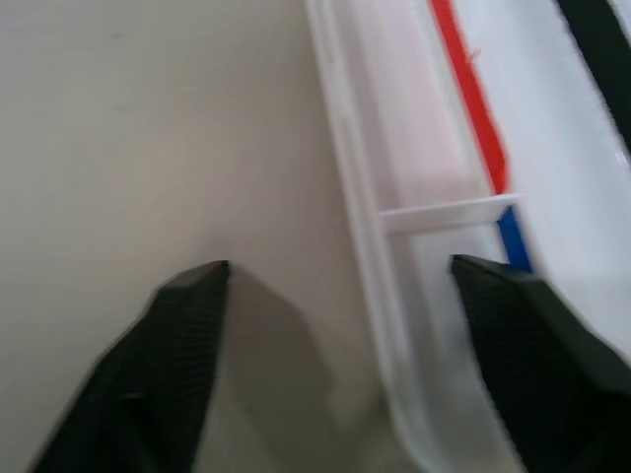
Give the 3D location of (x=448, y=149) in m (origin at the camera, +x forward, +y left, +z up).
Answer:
(0.120, -0.043, 0.027)

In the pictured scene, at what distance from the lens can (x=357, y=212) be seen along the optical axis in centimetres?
10.9

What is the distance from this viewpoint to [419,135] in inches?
4.78

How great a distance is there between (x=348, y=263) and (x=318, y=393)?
0.110 feet

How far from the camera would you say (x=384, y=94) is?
12.7 centimetres

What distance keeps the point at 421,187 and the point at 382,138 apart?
0.02m

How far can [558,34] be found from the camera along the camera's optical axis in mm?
126

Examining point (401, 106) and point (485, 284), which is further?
point (401, 106)

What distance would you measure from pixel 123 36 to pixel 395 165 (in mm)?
99

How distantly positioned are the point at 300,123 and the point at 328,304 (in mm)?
55

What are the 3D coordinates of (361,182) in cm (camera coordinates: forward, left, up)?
(11.3, -1.5, 1.6)

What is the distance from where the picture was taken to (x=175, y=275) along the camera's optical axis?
9.2 cm

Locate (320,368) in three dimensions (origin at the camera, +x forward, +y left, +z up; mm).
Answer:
(95, -3, -32)

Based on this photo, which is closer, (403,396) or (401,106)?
(403,396)

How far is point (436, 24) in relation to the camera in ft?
0.44

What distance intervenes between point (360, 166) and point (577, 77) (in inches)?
2.97

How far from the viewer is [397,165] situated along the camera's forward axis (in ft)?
0.39

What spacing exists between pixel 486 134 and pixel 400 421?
0.09 metres

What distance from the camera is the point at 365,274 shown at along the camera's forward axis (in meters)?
0.10

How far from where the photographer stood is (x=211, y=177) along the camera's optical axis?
0.11m

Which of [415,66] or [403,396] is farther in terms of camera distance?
[415,66]
